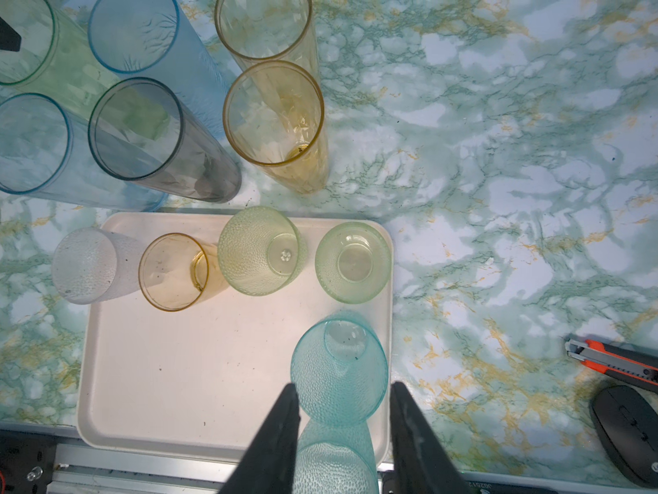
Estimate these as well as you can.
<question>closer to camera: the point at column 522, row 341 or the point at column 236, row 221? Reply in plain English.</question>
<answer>The point at column 236, row 221 sits closer.</answer>
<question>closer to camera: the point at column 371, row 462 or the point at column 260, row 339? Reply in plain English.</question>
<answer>The point at column 371, row 462 sits closer.</answer>
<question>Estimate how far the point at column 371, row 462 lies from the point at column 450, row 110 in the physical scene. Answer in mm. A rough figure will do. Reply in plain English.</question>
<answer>I get 369mm.</answer>
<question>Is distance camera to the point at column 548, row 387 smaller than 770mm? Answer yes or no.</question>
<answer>Yes.</answer>
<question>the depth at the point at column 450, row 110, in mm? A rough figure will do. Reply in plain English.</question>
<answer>About 342mm from the camera.</answer>
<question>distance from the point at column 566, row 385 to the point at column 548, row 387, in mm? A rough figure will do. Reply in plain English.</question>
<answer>Estimated: 20mm.</answer>
